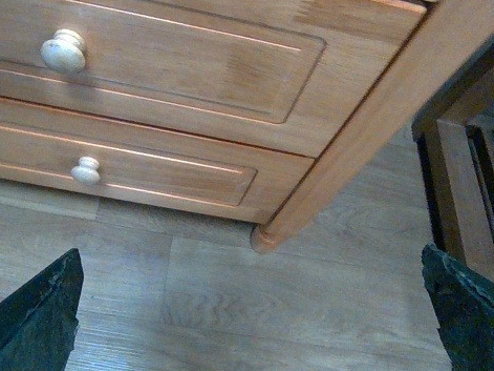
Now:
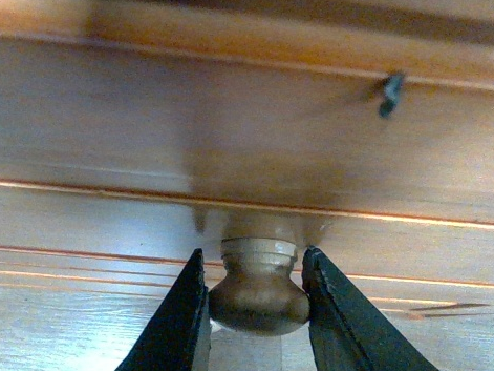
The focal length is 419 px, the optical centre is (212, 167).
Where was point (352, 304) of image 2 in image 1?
on the gripper
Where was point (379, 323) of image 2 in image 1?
on the gripper
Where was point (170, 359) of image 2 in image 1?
on the gripper
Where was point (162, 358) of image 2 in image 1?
on the gripper
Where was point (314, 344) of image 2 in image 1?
on the gripper
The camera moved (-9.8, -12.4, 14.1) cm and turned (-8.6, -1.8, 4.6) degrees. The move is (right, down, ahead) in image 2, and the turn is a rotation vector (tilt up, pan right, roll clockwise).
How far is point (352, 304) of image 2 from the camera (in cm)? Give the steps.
Same point in image 1: it moves with the camera, so can't triangulate
Depth ≈ 7.8 cm
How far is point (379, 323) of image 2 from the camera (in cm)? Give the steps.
Same point in image 1: it moves with the camera, so can't triangulate
Depth ≈ 7.3 cm
